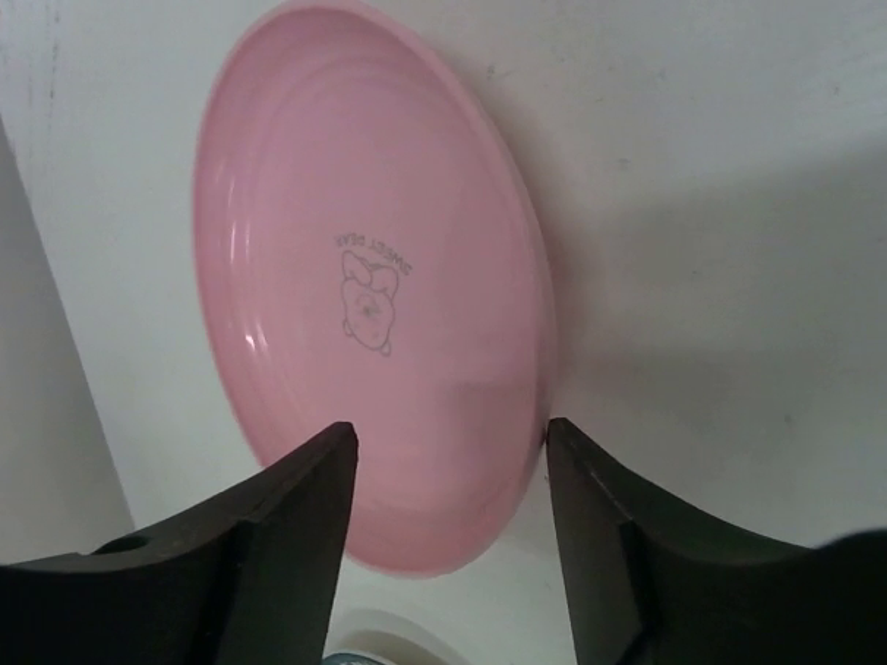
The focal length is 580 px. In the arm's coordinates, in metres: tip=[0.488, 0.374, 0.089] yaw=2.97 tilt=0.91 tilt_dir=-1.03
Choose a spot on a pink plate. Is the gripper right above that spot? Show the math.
Pink plate: pixel (373, 279)
Spot straight below the gripper: (532, 396)
Gap right in the image ≈ -0.070 m
Gap up in the image ≈ 0.033 m
Image right, in the arm's axes = (cos(yaw), sin(yaw)) = (cos(2.97), sin(2.97)) = (-0.985, 0.171)
Image up, in the arm's axes = (-sin(yaw), cos(yaw)) = (-0.171, -0.985)
Move = gap right × image right + gap up × image up = -0.070 × (-0.985, 0.171) + 0.033 × (-0.171, -0.985) = (0.063, -0.044) m
Goal = tip + move = (0.488, 0.374) + (0.063, -0.044) = (0.551, 0.330) m
Distance to move = √(0.063² + (-0.044)²) = 0.077 m
Lined up (within 0.02 m)? 0.077 ≥ 0.02, so no
